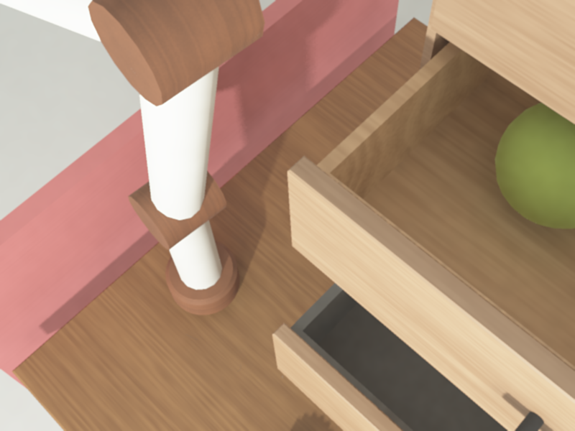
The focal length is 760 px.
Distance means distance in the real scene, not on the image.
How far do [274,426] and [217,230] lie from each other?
0.687 feet

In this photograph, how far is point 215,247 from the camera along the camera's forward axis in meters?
0.68

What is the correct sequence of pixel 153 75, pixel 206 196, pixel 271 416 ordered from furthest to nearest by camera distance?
pixel 271 416
pixel 206 196
pixel 153 75

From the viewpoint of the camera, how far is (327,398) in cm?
54.6

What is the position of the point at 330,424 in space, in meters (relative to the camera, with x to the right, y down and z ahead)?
(0.039, 0.191, 0.690)

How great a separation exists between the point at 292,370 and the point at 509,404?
8.98 inches

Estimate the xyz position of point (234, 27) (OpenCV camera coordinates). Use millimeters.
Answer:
(-23, -82, 328)

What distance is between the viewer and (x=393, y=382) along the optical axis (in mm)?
600

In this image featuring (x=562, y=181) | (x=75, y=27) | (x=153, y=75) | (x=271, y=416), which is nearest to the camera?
(x=153, y=75)

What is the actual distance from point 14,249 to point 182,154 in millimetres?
287

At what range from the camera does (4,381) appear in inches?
54.56

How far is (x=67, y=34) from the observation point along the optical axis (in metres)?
1.76

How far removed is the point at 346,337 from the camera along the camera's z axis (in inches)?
24.32

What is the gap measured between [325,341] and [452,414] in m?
0.11

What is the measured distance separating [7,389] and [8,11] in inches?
36.32

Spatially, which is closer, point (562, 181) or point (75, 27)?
point (75, 27)

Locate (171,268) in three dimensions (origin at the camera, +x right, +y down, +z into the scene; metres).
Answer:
(-0.112, 0.051, 0.729)

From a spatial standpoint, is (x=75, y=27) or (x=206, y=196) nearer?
(x=75, y=27)

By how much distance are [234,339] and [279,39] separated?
12.07 inches

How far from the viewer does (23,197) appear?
1.56 meters

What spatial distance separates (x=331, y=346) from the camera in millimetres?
615

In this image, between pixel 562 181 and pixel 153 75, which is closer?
pixel 153 75

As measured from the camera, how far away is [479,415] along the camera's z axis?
585 mm
